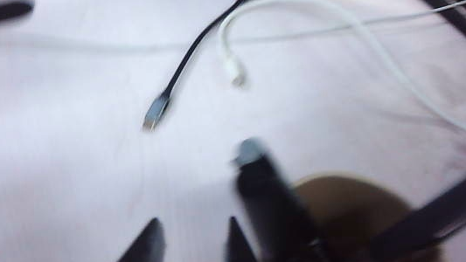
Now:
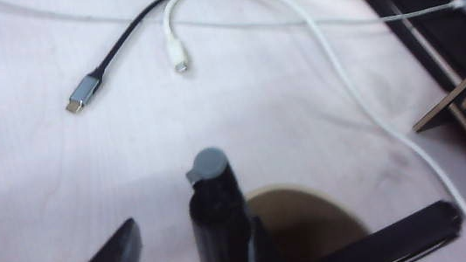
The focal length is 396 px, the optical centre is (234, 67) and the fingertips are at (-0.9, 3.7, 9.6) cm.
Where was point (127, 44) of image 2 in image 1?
[188, 66]
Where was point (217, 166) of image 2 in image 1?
[257, 151]
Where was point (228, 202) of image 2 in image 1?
[266, 179]
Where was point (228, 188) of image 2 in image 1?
[267, 167]
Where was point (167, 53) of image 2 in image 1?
[224, 70]
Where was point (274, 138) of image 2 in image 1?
[331, 138]
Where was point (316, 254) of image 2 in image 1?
[369, 236]
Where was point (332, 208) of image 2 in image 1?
[379, 191]
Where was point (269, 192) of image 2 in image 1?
[317, 179]
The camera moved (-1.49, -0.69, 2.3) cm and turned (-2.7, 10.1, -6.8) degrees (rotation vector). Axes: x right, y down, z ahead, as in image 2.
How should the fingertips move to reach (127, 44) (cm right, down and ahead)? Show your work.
Match in image 1: (188, 66)
Lens distortion: small
Corrected for the turn = (188, 66) rotated by (2.7, -10.1, 6.8) degrees = (117, 37)
Shift in x = 117 - 127 = -10 px
Pixels from centre = 117 - 234 = -117 px
Depth = (focal length * move right - pixels from centre * move ahead) / shift = (396 * (-1.49) - (-117) * 2.3) / (-10) = (-590.04 - (-269.1)) / (-10) = -320.94 / (-10) = 32.1 cm
Right of the camera = (x - centre x) * depth / focal length = (127 - 234) * 32.1 / 396 = -8.7 cm
Down from the camera = (y - centre y) * depth / focal length = (44 - 67) * 32.1 / 396 = -1.9 cm
From the fingertips = (right, down, depth) - fingertips = (-8.7, -1.9, 32.1) - (-0.9, 3.7, 9.6) = (-7.8, -5.6, 22.5) cm
Would closing now pinch that exact spot? no
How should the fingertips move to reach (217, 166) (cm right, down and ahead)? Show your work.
Match in image 1: (257, 151)
Lens distortion: small
Corrected for the turn = (257, 151) rotated by (2.7, -10.1, 6.8) degrees = (178, 130)
Shift in x = 178 - 217 = -39 px
Pixels from centre = 178 - 234 = -56 px
Depth = (focal length * move right - pixels from centre * move ahead) / shift = (396 * (-1.49) - (-56) * 2.3) / (-39) = (-590.04 - (-128.8)) / (-39) = -461.24 / (-39) = 11.8 cm
Right of the camera = (x - centre x) * depth / focal length = (217 - 234) * 11.8 / 396 = -0.5 cm
Down from the camera = (y - centre y) * depth / focal length = (166 - 67) * 11.8 / 396 = 3.0 cm
From the fingertips = (right, down, depth) - fingertips = (-0.5, 3.0, 11.8) - (-0.9, 3.7, 9.6) = (0.4, -0.7, 2.2) cm
Would closing now pinch that exact spot? no
